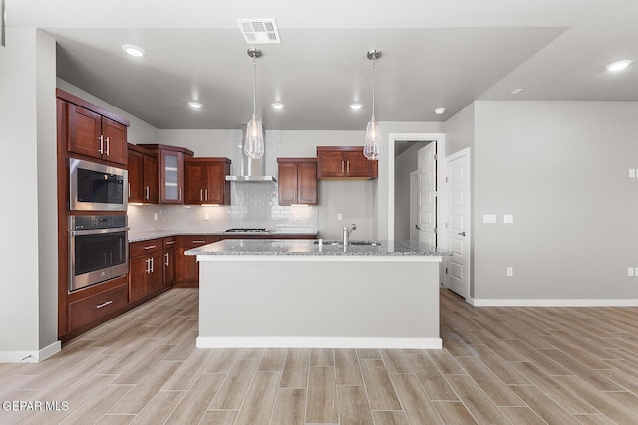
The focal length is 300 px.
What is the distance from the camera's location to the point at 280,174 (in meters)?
5.22

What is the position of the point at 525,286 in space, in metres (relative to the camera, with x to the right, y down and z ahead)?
(2.74, 0.98, 3.99)

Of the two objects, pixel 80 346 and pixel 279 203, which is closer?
pixel 80 346

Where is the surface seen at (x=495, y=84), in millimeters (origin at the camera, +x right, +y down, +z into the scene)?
(2020, -1468, 3443)

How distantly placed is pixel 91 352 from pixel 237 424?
1.77 m

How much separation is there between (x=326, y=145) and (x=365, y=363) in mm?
3846

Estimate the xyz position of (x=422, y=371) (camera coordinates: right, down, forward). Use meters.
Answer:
(0.80, 1.23, 2.33)

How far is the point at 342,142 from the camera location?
5488 millimetres

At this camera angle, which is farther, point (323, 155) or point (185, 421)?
point (323, 155)

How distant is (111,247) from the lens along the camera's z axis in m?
3.21

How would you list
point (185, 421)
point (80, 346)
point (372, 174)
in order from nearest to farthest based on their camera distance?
point (185, 421) → point (80, 346) → point (372, 174)

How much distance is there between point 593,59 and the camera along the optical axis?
2.89 metres

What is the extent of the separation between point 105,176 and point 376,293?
9.68 ft

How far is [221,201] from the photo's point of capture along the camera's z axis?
5.16 m

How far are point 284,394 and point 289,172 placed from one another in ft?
12.3

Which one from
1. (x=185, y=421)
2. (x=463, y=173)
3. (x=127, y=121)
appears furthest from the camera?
(x=463, y=173)

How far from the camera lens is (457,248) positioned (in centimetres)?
447

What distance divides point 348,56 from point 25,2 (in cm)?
247

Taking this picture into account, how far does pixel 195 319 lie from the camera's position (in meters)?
3.46

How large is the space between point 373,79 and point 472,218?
2.25 metres

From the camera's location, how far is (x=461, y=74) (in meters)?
3.21

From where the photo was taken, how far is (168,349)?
271 centimetres

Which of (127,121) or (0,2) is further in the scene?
(127,121)
